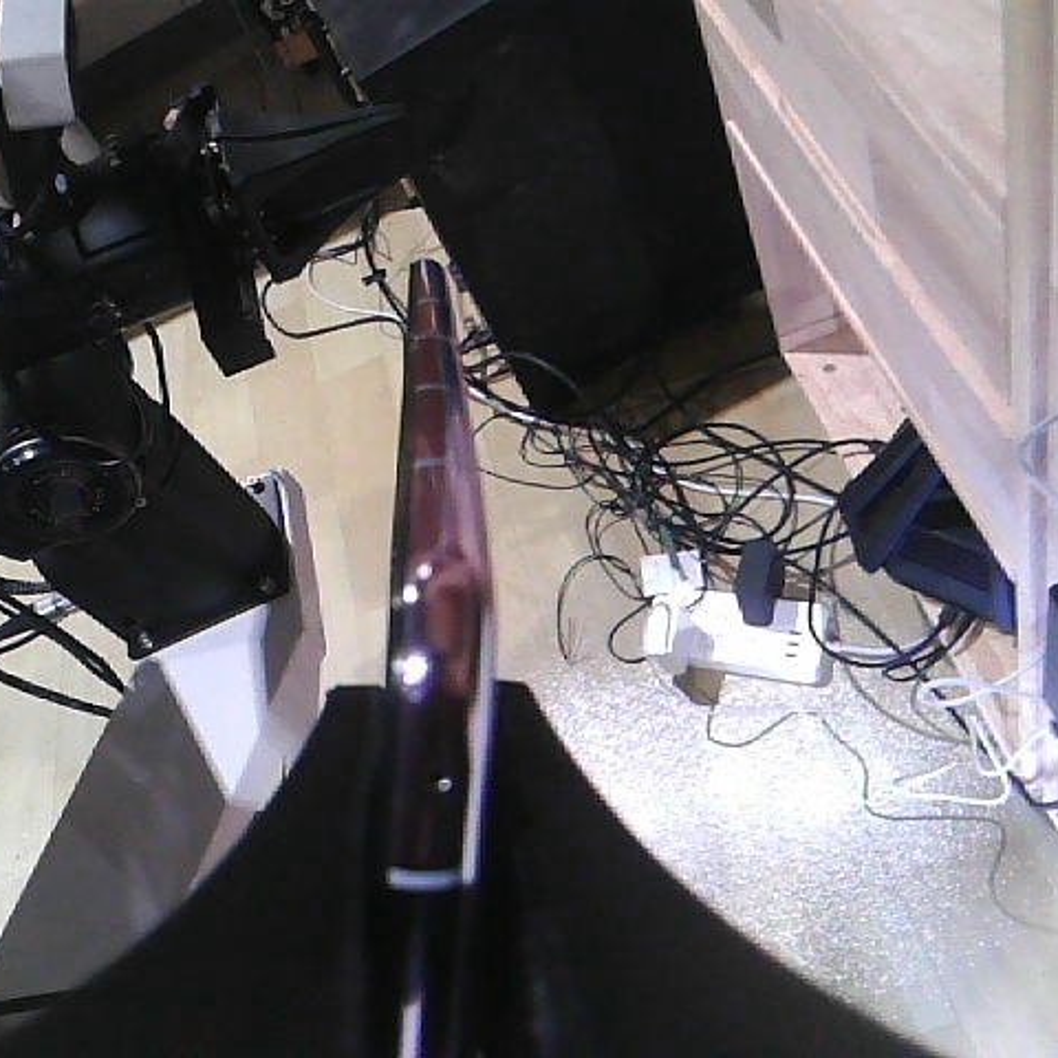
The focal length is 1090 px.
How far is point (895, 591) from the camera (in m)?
1.23
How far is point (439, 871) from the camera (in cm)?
8.3
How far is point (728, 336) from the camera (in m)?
1.53
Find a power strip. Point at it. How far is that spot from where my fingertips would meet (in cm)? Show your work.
Where the fingertips would meet: at (435, 768), depth ≈ 12.0 cm
Power strip: at (688, 633), depth ≈ 127.8 cm
Forward = object depth - fingertip depth = 127.8 - 12.0 = 115.8 cm
Right of the fingertips ≈ 29.6 cm
Down from the fingertips ≈ 13.1 cm
Total distance = √(forward² + right² + down²) = √(115.8² + 29.6² + 13.1²) = 120.2 cm
